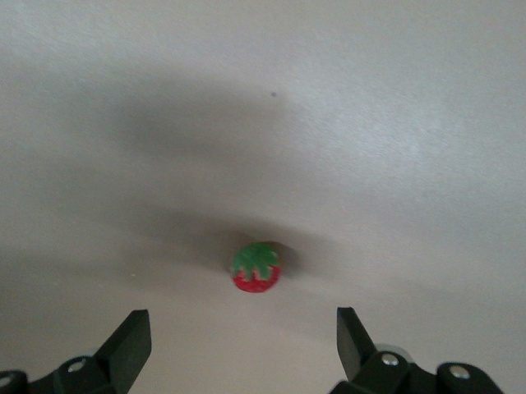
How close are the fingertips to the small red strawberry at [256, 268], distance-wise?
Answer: 32 millimeters.
